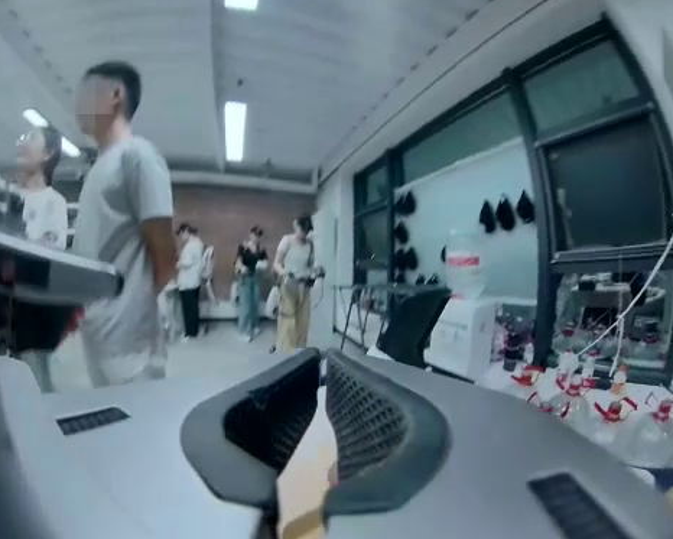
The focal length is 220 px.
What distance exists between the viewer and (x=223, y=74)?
1739 mm

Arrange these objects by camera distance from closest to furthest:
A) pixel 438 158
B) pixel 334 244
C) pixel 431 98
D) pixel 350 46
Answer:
1. pixel 350 46
2. pixel 431 98
3. pixel 438 158
4. pixel 334 244

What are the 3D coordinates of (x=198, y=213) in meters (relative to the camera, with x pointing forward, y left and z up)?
(4.044, 2.945, 1.149)

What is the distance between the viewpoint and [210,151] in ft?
11.40

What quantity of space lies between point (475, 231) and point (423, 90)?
180.3cm

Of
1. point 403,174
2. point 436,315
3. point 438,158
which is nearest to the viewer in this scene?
point 436,315

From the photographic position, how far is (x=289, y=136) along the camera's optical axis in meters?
3.27

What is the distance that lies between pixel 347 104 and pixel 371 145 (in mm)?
748

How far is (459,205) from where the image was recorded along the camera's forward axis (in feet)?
7.16

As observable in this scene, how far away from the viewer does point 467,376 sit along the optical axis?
4.240 ft

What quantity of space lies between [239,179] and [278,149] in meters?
1.05

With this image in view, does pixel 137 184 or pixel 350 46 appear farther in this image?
pixel 350 46

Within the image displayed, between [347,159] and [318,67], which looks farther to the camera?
[347,159]

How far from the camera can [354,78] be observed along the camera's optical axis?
203.6cm

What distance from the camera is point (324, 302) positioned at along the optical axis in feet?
13.59

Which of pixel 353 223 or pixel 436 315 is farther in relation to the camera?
pixel 353 223

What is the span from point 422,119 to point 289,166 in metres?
3.09

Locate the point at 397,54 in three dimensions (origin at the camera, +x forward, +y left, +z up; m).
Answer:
(1.637, -0.702, 2.240)

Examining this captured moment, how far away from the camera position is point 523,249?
160.9 cm

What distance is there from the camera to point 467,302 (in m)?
1.37

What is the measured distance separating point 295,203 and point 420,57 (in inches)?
152.79

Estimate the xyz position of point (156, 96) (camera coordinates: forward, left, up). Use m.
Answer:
(1.817, 2.401, 2.255)

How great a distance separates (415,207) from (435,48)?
1932 mm
